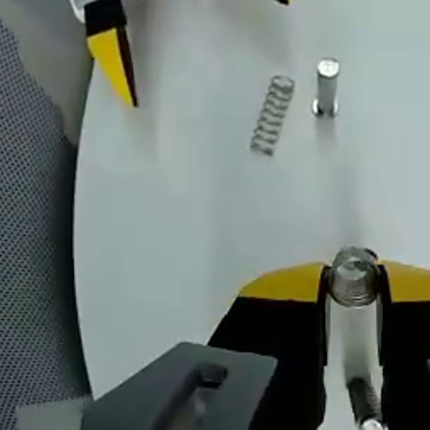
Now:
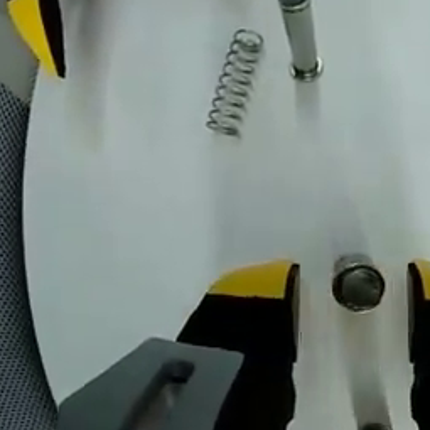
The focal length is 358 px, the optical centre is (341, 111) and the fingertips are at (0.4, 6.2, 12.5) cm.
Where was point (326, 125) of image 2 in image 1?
[339, 154]
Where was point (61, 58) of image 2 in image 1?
[133, 89]
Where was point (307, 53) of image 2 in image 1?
[329, 98]
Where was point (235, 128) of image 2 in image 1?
[271, 150]
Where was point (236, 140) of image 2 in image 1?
[271, 160]
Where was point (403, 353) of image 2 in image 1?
[375, 353]
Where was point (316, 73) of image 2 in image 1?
[333, 113]
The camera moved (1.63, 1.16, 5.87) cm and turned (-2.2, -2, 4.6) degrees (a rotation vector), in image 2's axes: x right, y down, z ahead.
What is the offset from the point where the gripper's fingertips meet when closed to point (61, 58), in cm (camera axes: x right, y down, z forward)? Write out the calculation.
Match in image 1: (133, 89)
Lens distortion: too large to triangulate
Depth ≈ 13.1 cm
Right of the camera ≈ -13.3 cm
Down from the camera ≈ -2.6 cm
Offset = (right, down, depth) − fingertips = (-13.3, -2.6, 13.1) − (0.4, 6.2, 12.5) = (-13.7, -8.8, 0.6) cm
Between the fingers? no
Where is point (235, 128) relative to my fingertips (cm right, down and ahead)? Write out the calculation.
Match in image 1: (271, 150)
Lens distortion: small
Corrected for the turn = (271, 150) rotated by (2.2, 2, -4.6) degrees = (287, 141)
Shift in x = 287 − 235 = 52 px
Pixels from centre = 287 − 341 = -54 px
Depth = (focal length × move right − pixels from centre × move ahead) ÷ shift = (358 × 1.63 − (-54) × 5.87) ÷ 52 = (583.54 − (-316.98)) ÷ 52 = 900.52 ÷ 52 = 17.3 cm
Right of the camera = (x − centre x) × depth ÷ focal length = (235 − 341) × 17.3 ÷ 358 = -5.1 cm
Down from the camera = (y − centre y) × depth ÷ focal length = (128 − 111) × 17.3 ÷ 358 = 0.8 cm
Offset = (right, down, depth) − fingertips = (-5.1, 0.8, 17.3) − (0.4, 6.2, 12.5) = (-5.5, -5.4, 4.8) cm
Between the fingers? no
